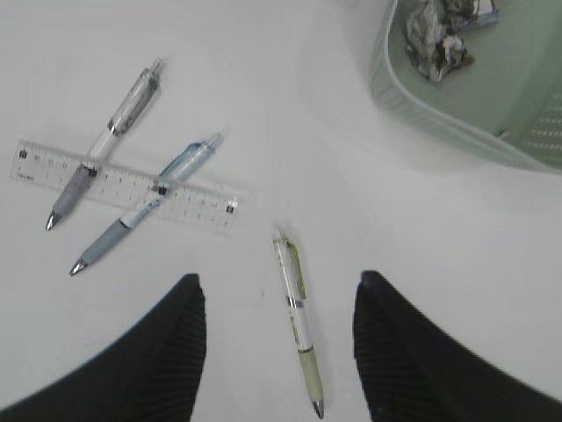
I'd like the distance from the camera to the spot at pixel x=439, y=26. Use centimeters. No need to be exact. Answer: 29
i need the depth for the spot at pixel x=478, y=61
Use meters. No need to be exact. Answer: 0.32
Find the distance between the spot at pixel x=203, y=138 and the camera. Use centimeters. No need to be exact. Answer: 32
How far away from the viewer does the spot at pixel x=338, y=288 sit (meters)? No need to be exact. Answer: 0.32
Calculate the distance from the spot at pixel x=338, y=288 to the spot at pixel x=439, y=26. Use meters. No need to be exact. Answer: 0.20
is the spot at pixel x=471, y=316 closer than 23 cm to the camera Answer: Nope.
